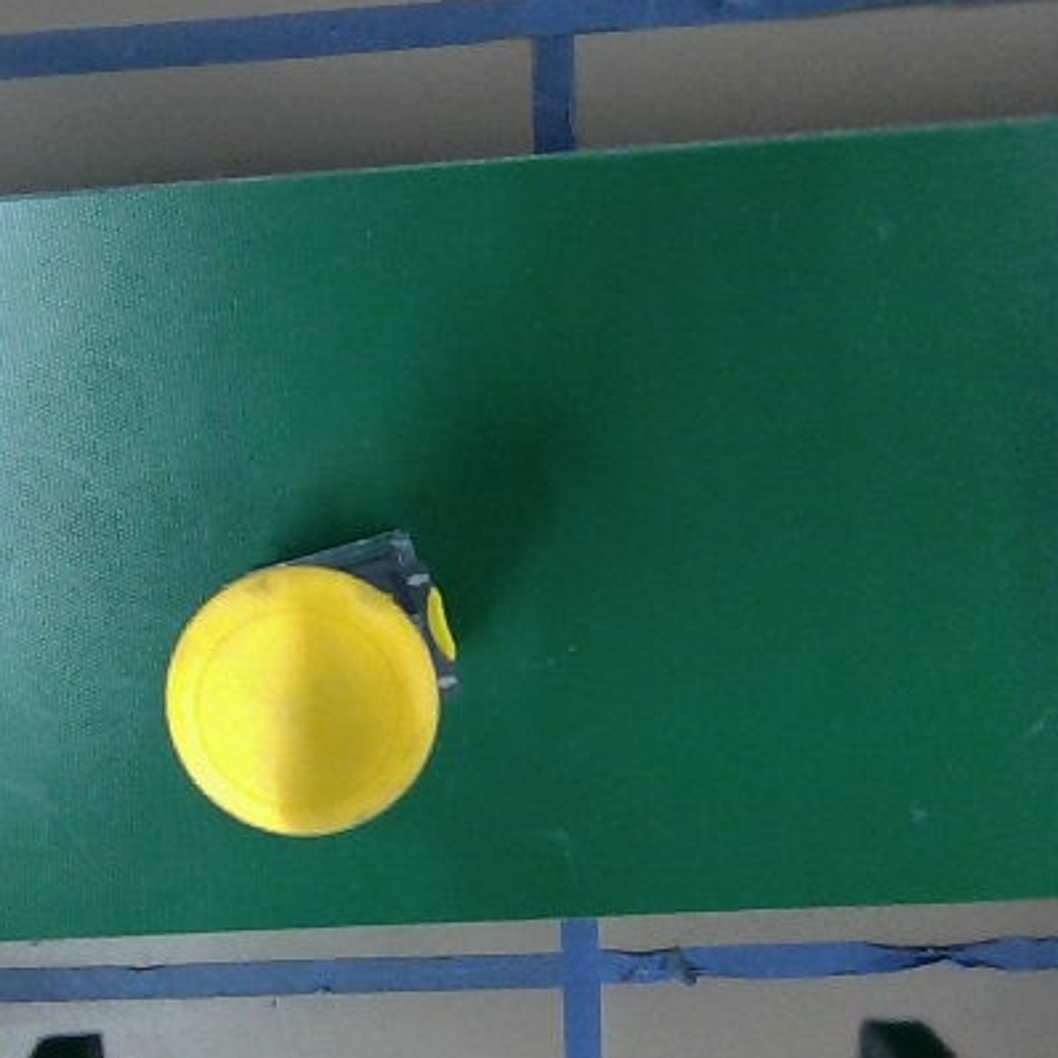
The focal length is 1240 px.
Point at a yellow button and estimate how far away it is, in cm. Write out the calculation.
Location: (304, 703)
Endpoints: (206, 604), (397, 796)
Span in the image = √((397 - 206)² + (796 - 604)²) = 271 px
Physical span ≈ 4.1 cm
Distance = focal length · physical span / span in the image = 1240 · 4.1 / 271 = 18.8 cm
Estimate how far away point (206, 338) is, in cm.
23.5
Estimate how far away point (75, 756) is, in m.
0.250
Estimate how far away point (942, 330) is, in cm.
23.0
